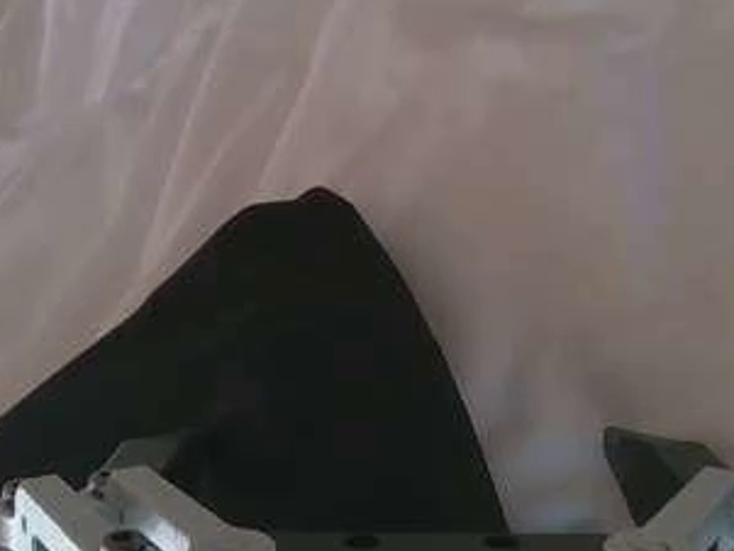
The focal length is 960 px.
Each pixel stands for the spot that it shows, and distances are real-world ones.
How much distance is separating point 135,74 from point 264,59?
12.0 cm

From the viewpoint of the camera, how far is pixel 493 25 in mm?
310

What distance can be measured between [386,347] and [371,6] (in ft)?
0.540

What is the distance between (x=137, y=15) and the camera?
0.529 metres

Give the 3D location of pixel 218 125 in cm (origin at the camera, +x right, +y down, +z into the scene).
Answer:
(-6.2, -6.3, 39.7)

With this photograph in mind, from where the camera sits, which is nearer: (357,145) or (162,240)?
(357,145)

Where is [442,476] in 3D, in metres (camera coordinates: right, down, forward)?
(0.018, 0.047, 0.227)

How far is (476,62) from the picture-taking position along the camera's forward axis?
1.002 feet

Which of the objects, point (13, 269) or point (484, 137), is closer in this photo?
point (484, 137)

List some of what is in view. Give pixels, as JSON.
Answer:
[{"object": "clothes", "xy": [254, 374]}]

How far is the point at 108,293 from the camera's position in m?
0.379

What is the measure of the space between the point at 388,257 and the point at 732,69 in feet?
0.342

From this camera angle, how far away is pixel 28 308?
407 millimetres

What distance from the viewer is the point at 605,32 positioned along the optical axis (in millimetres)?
276

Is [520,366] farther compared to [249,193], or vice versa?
[249,193]

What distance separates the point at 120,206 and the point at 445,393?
0.732ft

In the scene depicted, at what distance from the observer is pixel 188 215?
0.372 metres

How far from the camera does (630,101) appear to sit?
10.11 inches
